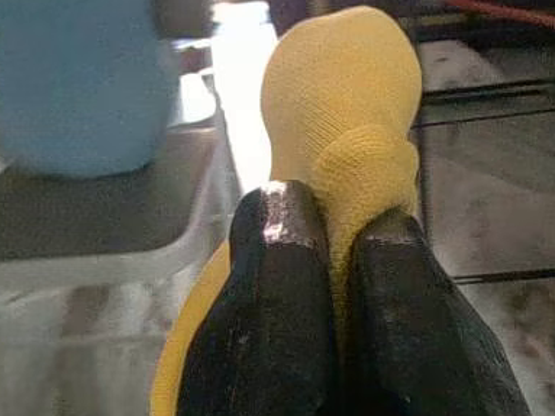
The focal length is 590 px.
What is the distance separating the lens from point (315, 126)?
9.4cm

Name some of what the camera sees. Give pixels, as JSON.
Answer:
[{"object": "chair", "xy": [64, 19]}]

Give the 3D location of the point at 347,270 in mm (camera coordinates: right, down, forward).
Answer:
(9, 8, 77)

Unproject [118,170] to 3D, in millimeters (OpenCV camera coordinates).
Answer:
(-230, -55, 854)

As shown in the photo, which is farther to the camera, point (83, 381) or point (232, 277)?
point (83, 381)

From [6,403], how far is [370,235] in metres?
1.086

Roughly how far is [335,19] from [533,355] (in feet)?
3.302

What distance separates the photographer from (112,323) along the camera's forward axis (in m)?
1.133

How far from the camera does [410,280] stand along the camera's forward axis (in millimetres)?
67

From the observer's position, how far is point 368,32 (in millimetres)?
103

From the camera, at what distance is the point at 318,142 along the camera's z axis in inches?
3.60

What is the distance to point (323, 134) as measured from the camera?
92mm

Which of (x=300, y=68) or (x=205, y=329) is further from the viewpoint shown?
(x=300, y=68)

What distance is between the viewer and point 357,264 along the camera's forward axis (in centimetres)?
7.3

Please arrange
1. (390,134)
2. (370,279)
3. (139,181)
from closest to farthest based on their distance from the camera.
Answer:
(370,279), (390,134), (139,181)

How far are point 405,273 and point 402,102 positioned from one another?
40 millimetres

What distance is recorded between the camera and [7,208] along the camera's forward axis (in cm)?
81.3
